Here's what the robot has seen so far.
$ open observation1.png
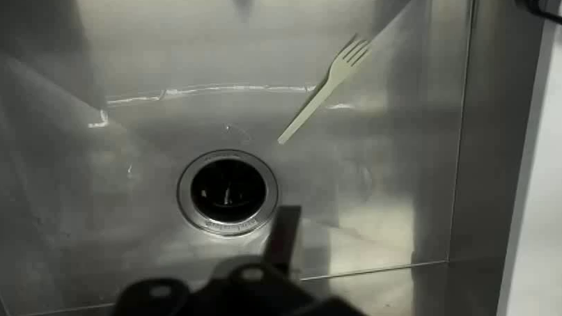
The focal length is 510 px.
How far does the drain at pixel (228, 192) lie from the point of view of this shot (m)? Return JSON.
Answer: {"result_m": 0.627}
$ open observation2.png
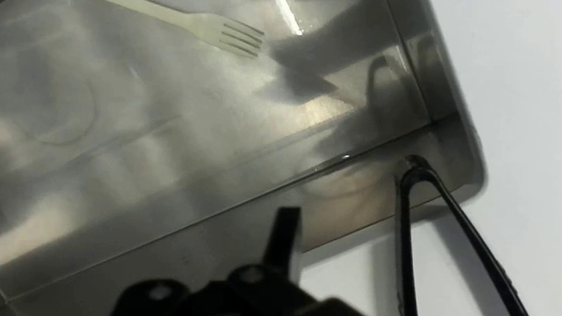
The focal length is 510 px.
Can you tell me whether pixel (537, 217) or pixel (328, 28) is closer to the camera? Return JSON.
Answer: {"result": "pixel (537, 217)"}
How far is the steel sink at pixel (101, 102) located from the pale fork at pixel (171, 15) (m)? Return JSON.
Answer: {"result_m": 0.096}
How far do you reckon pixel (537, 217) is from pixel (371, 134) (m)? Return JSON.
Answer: {"result_m": 0.195}
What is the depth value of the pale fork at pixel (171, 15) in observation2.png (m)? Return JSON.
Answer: {"result_m": 0.423}
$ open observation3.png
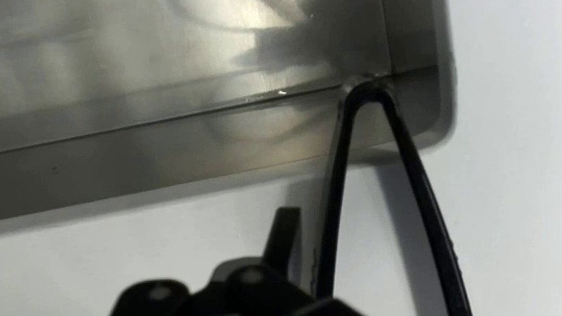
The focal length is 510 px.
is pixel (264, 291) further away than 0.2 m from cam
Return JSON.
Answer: {"result": false}
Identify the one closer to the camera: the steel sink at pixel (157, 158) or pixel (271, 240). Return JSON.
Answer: {"result": "pixel (271, 240)"}
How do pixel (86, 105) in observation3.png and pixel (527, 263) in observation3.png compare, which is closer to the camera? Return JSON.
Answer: {"result": "pixel (527, 263) in observation3.png"}
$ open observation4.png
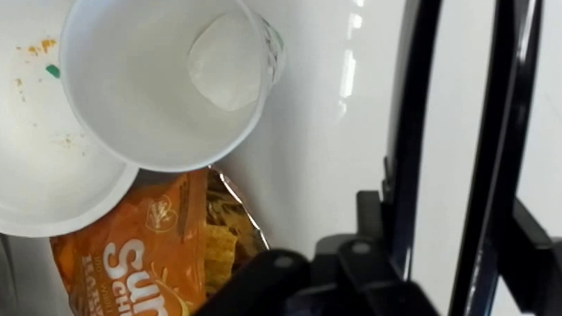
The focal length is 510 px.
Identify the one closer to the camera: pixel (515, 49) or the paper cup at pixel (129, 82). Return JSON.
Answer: {"result": "pixel (515, 49)"}
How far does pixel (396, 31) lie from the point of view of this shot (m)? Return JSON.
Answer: {"result_m": 0.310}
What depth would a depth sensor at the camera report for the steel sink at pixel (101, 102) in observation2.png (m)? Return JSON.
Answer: {"result_m": 0.451}
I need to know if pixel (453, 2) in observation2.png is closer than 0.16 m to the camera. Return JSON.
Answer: {"result": false}
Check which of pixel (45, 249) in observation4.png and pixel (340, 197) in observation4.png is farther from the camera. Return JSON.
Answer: {"result": "pixel (45, 249) in observation4.png"}
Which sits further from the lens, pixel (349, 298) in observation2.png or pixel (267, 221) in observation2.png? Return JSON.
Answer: {"result": "pixel (267, 221) in observation2.png"}
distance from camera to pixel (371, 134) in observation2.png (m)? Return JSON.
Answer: {"result_m": 0.447}
